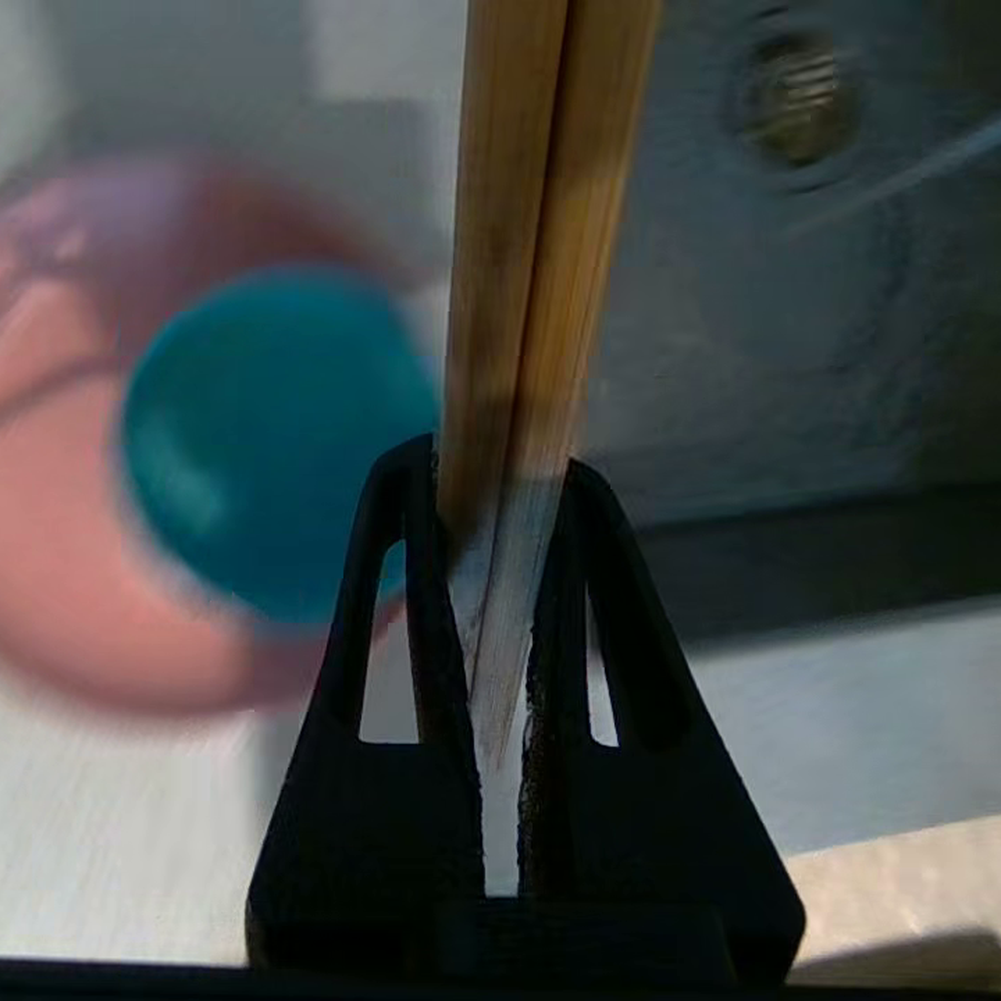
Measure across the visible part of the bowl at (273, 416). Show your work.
True span ≈ 11.0 cm
Opposite edges: (189, 572), (352, 273)
Span in pixels = sqrt((352 - 189)^2 + (572 - 273)^2) = 341 px
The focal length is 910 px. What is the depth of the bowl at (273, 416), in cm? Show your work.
Distance from the camera = focal length * true span / span in pixels = 910 * 11.0 / 341 = 29.4 cm
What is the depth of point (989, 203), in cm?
62.6
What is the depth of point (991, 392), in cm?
62.9
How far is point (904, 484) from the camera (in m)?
0.613
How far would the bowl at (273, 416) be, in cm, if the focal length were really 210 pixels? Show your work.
Distance from the camera = focal length * true span / span in pixels = 210 * 11.0 / 341 = 6.8 cm
